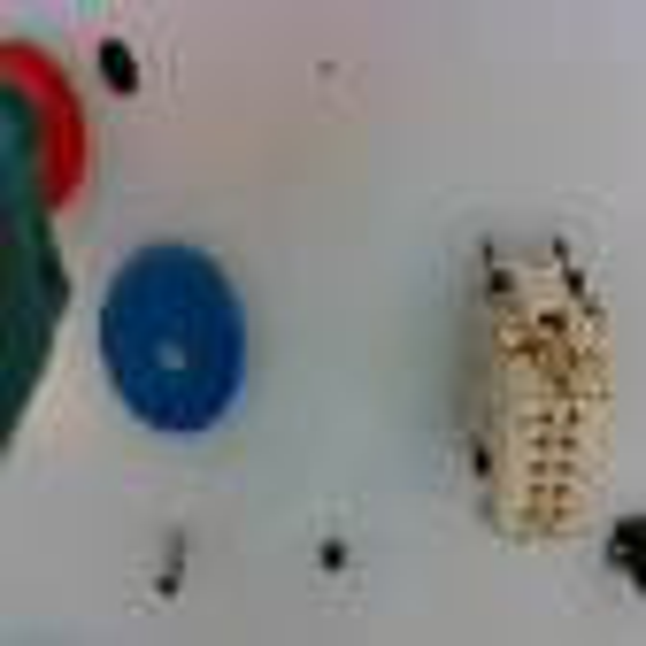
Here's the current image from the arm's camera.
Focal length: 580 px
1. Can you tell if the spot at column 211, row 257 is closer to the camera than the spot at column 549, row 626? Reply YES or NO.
YES
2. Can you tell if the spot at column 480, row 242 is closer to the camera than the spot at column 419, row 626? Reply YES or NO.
YES
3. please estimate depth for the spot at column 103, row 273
12.2in
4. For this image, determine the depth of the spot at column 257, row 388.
12.5in
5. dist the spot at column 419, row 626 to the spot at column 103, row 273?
11.8in
